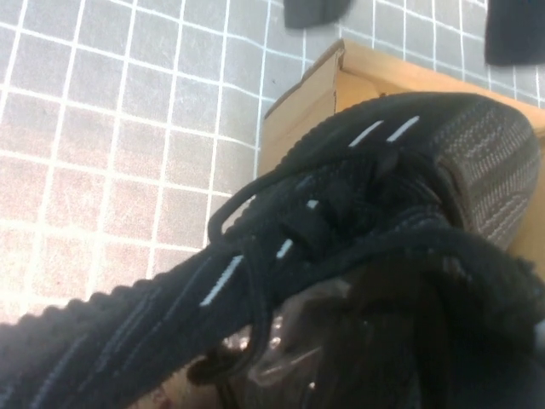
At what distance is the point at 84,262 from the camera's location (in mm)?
365

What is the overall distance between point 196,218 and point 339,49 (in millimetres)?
166

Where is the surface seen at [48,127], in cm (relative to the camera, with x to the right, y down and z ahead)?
(-15.7, -6.0, 37.5)

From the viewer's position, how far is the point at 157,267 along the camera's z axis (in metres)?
0.385

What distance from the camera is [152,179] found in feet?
1.307

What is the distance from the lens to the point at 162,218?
395 millimetres

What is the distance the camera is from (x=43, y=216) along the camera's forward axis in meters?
0.360

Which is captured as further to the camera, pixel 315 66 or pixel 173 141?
pixel 173 141

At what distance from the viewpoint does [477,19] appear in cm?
60.4

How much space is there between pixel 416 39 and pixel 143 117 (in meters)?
0.318

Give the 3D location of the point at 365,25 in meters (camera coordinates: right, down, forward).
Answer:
(0.103, -0.190, 0.528)

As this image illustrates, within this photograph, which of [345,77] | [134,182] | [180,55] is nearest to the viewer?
[345,77]

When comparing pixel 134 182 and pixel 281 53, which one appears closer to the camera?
pixel 134 182

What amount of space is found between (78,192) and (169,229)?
71 mm

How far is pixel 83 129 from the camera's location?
1.263 ft

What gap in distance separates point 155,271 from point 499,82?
0.453 m

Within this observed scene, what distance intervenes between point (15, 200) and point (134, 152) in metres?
0.090

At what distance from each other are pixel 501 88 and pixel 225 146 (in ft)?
1.174

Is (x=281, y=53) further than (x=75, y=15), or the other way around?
(x=281, y=53)

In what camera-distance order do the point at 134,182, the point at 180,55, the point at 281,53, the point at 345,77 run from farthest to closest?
the point at 281,53
the point at 180,55
the point at 134,182
the point at 345,77

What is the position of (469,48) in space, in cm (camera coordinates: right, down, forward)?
(23.2, -18.4, 58.7)

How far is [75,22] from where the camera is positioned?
0.401 meters

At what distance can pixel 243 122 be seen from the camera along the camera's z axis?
0.443 metres
